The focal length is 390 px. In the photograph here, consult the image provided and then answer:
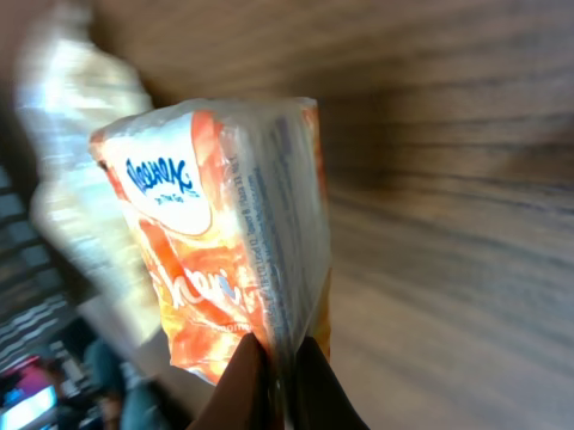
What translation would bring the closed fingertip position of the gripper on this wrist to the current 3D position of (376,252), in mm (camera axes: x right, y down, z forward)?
(31, -21, 43)

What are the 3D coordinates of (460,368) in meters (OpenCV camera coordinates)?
(0.060, 0.053, 0.132)

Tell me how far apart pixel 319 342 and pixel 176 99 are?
0.147 metres

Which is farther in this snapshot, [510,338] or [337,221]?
[337,221]

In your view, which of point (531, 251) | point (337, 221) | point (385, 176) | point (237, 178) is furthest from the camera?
point (337, 221)

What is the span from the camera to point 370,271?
0.145 metres

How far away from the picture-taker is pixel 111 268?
303mm

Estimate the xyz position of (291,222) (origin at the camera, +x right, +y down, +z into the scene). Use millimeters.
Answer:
(1, 2, 81)

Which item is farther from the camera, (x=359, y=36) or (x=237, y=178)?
(x=359, y=36)

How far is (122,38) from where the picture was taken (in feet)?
0.684

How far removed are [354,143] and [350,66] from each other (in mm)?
24

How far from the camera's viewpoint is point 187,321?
105 millimetres

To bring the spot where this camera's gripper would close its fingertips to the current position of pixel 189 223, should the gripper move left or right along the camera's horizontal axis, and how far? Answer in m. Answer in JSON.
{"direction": "left", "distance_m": 0.022}

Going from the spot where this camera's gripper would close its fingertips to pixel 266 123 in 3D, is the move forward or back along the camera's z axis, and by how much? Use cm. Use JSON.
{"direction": "back", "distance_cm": 2.1}

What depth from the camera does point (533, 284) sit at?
4.00 inches

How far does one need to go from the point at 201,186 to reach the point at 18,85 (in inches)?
18.37

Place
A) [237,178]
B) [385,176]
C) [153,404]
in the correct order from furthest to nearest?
[153,404] → [385,176] → [237,178]

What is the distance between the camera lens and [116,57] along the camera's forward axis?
0.223 meters

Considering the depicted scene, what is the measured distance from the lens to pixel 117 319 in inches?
23.19

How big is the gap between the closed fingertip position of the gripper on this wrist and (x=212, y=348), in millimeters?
21

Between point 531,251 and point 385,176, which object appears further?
point 385,176

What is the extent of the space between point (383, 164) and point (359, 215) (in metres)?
0.023

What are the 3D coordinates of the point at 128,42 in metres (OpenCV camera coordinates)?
(-0.084, -0.092, 0.205)

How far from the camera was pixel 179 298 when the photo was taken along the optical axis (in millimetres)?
102

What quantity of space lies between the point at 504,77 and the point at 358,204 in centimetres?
6.1

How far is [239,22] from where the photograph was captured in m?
0.140

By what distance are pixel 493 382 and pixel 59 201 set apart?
328 millimetres
